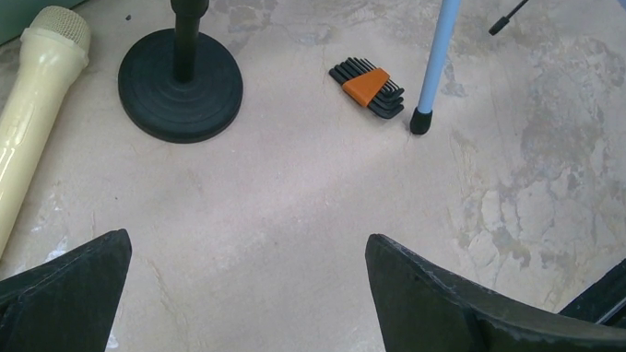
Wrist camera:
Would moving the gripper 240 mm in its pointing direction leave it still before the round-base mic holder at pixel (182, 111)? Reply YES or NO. NO
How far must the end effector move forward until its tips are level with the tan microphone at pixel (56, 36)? 197 mm
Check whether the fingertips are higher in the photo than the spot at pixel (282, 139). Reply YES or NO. NO
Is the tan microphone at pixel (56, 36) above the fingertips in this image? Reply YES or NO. YES
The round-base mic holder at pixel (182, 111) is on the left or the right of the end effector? left
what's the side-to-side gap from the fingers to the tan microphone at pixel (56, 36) 153 mm to the left
